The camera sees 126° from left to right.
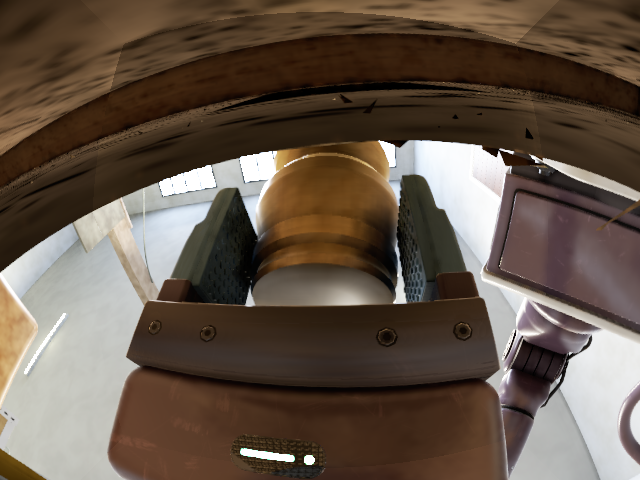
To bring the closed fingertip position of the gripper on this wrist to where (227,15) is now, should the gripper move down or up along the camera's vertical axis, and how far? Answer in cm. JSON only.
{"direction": "up", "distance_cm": 10.4}

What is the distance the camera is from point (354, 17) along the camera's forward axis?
0.156 metres

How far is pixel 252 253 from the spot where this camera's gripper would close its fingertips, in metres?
0.039

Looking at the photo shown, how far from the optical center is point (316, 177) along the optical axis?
12.7 centimetres

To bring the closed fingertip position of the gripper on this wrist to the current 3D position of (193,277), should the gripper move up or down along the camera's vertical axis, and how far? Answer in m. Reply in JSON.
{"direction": "down", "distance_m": 0.025}

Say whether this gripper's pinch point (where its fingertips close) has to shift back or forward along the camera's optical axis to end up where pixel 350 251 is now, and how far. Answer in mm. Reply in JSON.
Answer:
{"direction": "back", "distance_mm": 23}

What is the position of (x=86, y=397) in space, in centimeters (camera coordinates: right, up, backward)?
(-238.6, -160.9, -197.1)

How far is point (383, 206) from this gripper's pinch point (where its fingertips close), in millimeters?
28

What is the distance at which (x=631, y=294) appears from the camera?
0.435 feet

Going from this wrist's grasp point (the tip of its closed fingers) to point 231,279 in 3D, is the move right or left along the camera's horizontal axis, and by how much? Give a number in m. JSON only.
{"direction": "left", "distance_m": 0.036}

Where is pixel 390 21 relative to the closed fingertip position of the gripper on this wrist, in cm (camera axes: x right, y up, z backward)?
(5.2, 15.1, -3.9)

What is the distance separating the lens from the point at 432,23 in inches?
6.62

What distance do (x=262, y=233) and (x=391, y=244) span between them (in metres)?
0.059

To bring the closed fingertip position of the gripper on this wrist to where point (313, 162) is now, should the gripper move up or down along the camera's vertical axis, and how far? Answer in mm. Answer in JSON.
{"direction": "up", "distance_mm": 24}

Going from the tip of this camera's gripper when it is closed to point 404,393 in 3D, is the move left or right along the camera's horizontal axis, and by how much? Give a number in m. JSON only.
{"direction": "right", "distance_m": 0.016}

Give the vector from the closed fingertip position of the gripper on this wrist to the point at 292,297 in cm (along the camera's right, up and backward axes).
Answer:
(-1.3, -3.7, 1.0)

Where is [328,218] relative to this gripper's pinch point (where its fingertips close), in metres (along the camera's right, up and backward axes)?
(0.002, -0.004, 0.018)

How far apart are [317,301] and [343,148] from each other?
0.296ft

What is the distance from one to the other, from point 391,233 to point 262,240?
5.9 centimetres

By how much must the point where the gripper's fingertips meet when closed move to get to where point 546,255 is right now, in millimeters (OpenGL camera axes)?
(185, -25, -57)
